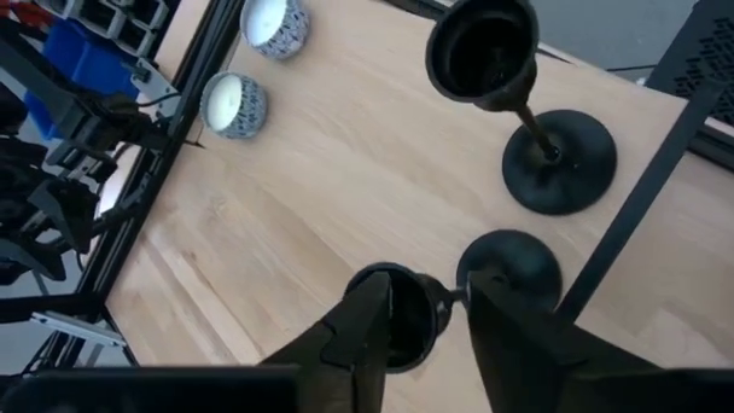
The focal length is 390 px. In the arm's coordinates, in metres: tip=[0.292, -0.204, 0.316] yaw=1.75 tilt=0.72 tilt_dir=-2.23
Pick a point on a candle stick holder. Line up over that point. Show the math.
Candle stick holder: pixel (559, 162)
Spot straight below the gripper: (533, 284)
Error right in the picture ≈ 0.021 m
Error up in the picture ≈ 0.072 m
Picture right, in the arm's axes = (cos(yaw), sin(yaw)) = (cos(1.75), sin(1.75)) = (-0.178, 0.984)
Picture up, in the arm's axes = (-sin(yaw), cos(yaw)) = (-0.984, -0.178)
Move = error right × picture right + error up × picture up = 0.021 × (-0.178, 0.984) + 0.072 × (-0.984, -0.178) = (-0.075, 0.008) m
Goal = tip + move = (0.292, -0.204) + (-0.075, 0.008) = (0.217, -0.196) m
Distance to move = √((-0.075)² + 0.008²) = 0.075 m
Lined up before moving (within 0.02 m)? 0.075 ≥ 0.02, so no
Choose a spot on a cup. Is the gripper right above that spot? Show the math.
Cup: pixel (274, 18)
Spot straight below the gripper: (533, 284)
Error right in the picture ≈ -0.201 m
Error up in the picture ≈ 0.232 m
Picture right, in the arm's axes = (cos(yaw), sin(yaw)) = (cos(1.75), sin(1.75)) = (-0.178, 0.984)
Picture up, in the arm's axes = (-sin(yaw), cos(yaw)) = (-0.984, -0.178)
Move = error right × picture right + error up × picture up = -0.201 × (-0.178, 0.984) + 0.232 × (-0.984, -0.178) = (-0.193, -0.239) m
Goal = tip + move = (0.292, -0.204) + (-0.193, -0.239) = (0.099, -0.443) m
Distance to move = √((-0.193)² + (-0.239)²) = 0.307 m
Lined up (within 0.02 m)? 0.307 ≥ 0.02, so no
